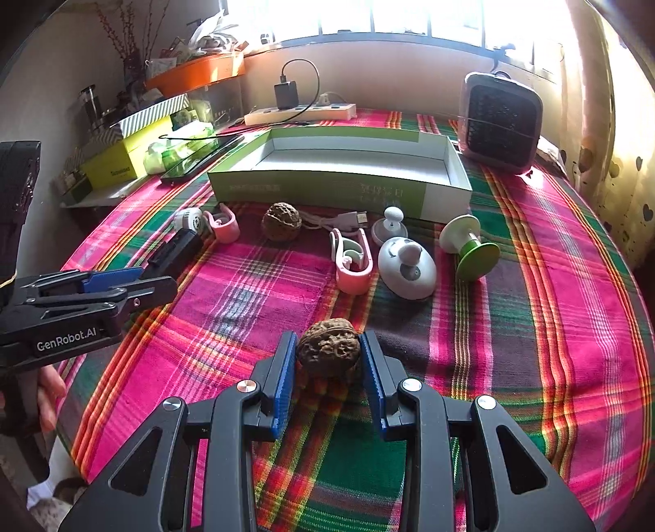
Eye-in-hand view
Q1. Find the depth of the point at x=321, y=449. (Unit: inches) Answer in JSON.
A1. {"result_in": 3.6}

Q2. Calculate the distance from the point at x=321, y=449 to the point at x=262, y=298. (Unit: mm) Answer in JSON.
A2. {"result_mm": 96}

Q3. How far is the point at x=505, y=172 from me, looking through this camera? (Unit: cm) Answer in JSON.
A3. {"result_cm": 26.1}

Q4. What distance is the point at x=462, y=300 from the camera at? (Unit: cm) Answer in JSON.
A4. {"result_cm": 14.0}

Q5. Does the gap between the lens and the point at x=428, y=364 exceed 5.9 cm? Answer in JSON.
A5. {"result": true}

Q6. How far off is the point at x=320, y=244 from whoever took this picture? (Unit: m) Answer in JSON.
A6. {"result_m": 0.183}

